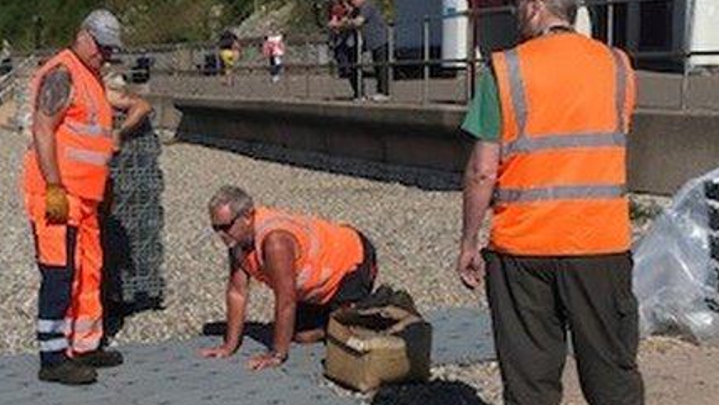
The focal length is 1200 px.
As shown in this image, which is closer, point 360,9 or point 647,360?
point 647,360

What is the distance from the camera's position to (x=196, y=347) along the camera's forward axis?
6910mm

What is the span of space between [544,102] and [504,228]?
460mm

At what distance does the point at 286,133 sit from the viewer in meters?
17.8

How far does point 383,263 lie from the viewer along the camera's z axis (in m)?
9.87

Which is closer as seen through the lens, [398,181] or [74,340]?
[74,340]

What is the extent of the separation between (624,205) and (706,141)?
6.61 meters

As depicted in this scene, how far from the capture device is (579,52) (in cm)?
422

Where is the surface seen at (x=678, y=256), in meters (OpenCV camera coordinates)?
(1.82, 0.31, 7.10)

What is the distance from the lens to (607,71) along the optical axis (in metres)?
4.25

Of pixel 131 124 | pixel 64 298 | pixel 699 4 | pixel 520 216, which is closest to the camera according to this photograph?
pixel 520 216

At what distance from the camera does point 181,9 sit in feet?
188

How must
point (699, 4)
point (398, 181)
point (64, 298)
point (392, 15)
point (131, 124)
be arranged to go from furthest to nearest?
point (392, 15), point (699, 4), point (398, 181), point (131, 124), point (64, 298)

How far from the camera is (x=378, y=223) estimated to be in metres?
11.9

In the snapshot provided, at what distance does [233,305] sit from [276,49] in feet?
63.8

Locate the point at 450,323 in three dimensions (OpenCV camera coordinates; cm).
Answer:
(55, 75, 747)

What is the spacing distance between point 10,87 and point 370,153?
69.1 ft

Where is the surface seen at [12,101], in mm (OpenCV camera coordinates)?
(-9582, -2795, 32337)

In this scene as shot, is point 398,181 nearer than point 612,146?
No

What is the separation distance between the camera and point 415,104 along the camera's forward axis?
48.7 ft

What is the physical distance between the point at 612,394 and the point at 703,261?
2.90 m

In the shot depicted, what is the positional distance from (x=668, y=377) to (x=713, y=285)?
1187mm

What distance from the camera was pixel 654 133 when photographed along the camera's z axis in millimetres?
11113
